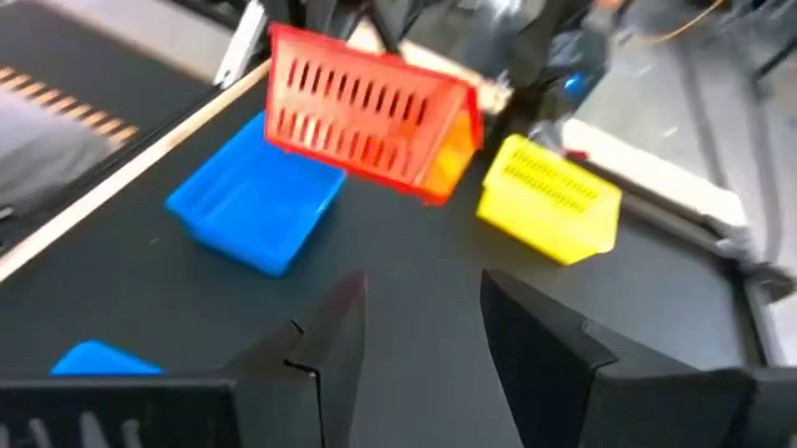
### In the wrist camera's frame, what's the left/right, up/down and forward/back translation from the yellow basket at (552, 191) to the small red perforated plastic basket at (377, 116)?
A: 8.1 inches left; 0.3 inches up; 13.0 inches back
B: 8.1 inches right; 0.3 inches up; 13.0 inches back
A

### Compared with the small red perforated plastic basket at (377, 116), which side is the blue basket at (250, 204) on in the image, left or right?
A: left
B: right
A

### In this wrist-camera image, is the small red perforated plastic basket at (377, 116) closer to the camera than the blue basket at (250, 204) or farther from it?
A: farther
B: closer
B

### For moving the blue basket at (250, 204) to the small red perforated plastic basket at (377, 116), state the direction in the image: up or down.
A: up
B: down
A

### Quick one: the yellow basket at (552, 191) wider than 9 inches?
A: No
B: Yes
A

